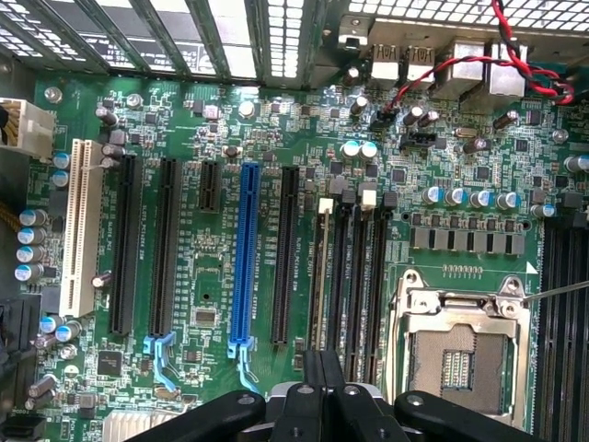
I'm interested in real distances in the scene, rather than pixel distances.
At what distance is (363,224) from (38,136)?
16.7 cm

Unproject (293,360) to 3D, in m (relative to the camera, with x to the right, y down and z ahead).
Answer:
(0.000, 0.072, 0.191)

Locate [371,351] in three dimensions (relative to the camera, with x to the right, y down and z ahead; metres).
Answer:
(0.041, 0.066, 0.189)

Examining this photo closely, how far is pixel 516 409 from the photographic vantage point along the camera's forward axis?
19.3cm

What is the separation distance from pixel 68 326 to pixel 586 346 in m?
0.271

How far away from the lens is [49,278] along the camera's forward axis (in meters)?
0.187

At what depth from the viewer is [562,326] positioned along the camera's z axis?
0.638 ft

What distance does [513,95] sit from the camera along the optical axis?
16.7 centimetres

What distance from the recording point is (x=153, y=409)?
0.188 meters

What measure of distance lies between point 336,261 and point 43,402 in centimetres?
16.5

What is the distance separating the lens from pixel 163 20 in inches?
5.48

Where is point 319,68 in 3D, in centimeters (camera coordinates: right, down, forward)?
(1.4, -8.5, 19.6)

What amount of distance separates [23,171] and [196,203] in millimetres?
91

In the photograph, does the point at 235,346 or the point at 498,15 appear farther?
the point at 235,346

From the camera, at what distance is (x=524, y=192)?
19.7cm

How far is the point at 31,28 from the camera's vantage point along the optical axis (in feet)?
0.490

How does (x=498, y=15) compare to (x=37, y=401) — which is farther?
(x=37, y=401)

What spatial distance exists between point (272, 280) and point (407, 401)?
10.8 centimetres

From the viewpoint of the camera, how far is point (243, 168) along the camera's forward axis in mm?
182

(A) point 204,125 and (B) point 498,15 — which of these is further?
(A) point 204,125

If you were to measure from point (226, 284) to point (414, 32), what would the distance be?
15.2cm
